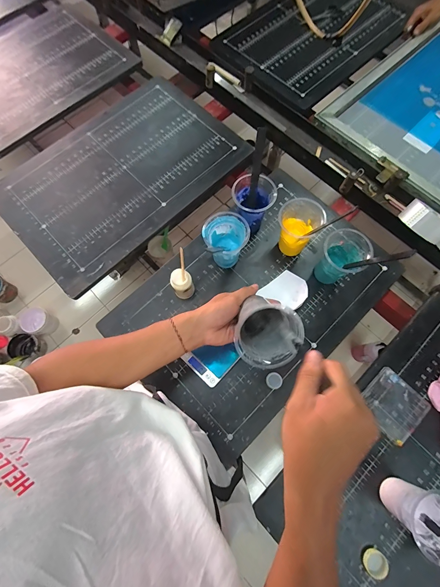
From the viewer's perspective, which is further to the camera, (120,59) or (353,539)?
(120,59)

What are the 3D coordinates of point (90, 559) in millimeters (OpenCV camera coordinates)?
(-93, 190, 194)

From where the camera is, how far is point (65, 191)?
2.273 ft

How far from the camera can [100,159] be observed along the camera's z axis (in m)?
0.718

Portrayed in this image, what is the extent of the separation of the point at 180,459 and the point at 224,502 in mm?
125

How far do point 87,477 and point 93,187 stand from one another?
66.3 cm

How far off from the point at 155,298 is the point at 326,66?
83.2 cm

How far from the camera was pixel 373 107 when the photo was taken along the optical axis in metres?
0.746

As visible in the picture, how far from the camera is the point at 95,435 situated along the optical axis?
29.3cm

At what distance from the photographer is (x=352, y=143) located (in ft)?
2.293

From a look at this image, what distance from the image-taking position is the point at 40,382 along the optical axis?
34.6cm

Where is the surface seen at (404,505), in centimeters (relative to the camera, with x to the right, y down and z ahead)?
(28.8, 33.1, 42.5)

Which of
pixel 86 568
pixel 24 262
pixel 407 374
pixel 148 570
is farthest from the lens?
pixel 24 262

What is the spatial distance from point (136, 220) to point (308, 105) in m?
0.580

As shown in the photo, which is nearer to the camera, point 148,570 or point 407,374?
point 148,570

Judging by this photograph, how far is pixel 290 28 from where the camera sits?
846mm

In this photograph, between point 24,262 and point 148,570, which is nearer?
point 148,570

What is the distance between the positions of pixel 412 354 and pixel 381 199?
1.223 feet

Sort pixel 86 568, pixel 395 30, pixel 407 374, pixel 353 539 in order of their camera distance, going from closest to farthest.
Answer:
pixel 86 568 → pixel 353 539 → pixel 407 374 → pixel 395 30

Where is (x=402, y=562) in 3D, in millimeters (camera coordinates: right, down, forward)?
(316, 466, 470)

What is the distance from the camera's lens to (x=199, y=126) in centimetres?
73.5

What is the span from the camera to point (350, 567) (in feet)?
1.492

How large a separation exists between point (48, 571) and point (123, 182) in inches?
28.42
